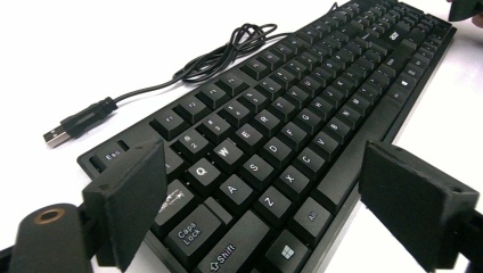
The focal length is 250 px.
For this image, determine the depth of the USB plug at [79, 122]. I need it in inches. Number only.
6.1

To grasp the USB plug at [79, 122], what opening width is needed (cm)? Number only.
1.2

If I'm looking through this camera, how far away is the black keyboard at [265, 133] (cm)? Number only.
15.9

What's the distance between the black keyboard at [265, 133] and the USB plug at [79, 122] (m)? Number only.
0.119

